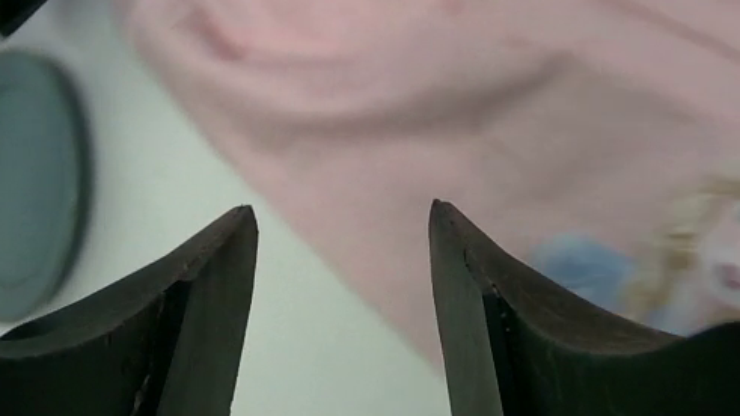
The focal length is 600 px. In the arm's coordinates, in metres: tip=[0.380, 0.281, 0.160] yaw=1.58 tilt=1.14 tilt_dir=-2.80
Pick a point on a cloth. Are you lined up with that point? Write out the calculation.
Cloth: at (481, 2)
Spot straight below the gripper: (520, 222)
Gap right in the image ≈ -0.010 m
Gap up in the image ≈ 0.096 m
Image right, in the arm's axes = (cos(yaw), sin(yaw)) = (cos(1.58), sin(1.58)) = (-0.009, 1.000)
Image up, in the arm's axes = (-sin(yaw), cos(yaw)) = (-1.000, -0.009)
Move = gap right × image right + gap up × image up = -0.010 × (-0.009, 1.000) + 0.096 × (-1.000, -0.009) = (-0.096, -0.011) m
Goal = tip + move = (0.380, 0.281) + (-0.096, -0.011) = (0.284, 0.270) m
Length of the move = √((-0.096)² + (-0.011)²) = 0.097 m
Lined up (within 0.02 m)? 0.097 ≥ 0.02, so no
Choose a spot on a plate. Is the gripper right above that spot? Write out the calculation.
Plate: at (12, 180)
Spot straight below the gripper: (520, 222)
Gap right in the image ≈ -0.425 m
Gap up in the image ≈ 0.042 m
Image right, in the arm's axes = (cos(yaw), sin(yaw)) = (cos(1.58), sin(1.58)) = (-0.009, 1.000)
Image up, in the arm's axes = (-sin(yaw), cos(yaw)) = (-1.000, -0.009)
Move = gap right × image right + gap up × image up = -0.425 × (-0.009, 1.000) + 0.042 × (-1.000, -0.009) = (-0.038, -0.425) m
Goal = tip + move = (0.380, 0.281) + (-0.038, -0.425) = (0.342, -0.144) m
Length of the move = √((-0.038)² + (-0.425)²) = 0.427 m
Lined up (within 0.02 m)? 0.427 ≥ 0.02, so no
